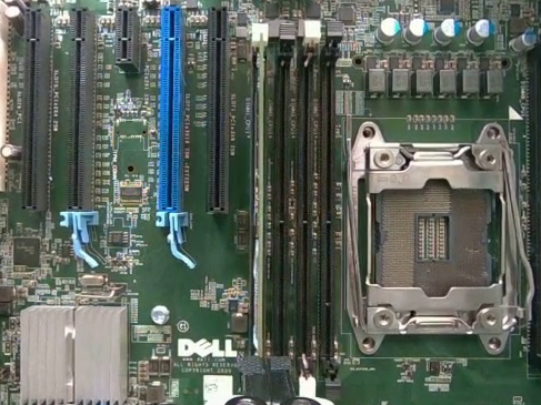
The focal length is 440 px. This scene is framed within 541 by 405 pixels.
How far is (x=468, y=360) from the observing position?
20.1 cm

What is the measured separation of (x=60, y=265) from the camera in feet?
0.635

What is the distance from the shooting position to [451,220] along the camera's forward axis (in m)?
0.200

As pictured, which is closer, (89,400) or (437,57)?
(89,400)

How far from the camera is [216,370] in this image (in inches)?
7.69

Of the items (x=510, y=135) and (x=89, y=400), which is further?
(x=510, y=135)

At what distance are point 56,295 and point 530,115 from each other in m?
0.231

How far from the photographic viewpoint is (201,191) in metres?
0.198

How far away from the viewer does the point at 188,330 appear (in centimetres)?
19.5

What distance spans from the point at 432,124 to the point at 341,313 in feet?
0.312

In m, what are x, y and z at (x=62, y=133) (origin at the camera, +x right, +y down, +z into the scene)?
(-0.096, -0.032, 0.196)

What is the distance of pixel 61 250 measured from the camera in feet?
0.636

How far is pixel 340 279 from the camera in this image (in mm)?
198

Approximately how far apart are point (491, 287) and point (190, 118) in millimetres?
154

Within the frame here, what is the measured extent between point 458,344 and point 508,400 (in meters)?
0.034

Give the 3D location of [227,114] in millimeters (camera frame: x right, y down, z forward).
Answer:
(-20, -39, 197)

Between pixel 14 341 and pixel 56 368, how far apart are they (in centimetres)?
2.7

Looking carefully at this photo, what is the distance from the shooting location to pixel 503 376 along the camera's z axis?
20.2cm

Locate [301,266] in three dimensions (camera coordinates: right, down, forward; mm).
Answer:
(14, 29, 196)
